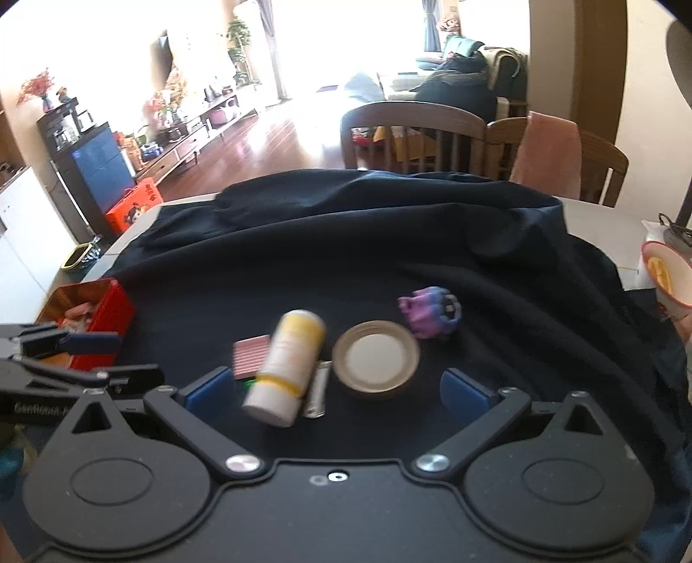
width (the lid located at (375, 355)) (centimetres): 8
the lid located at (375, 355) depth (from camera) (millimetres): 288
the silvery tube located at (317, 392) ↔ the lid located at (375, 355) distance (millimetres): 63
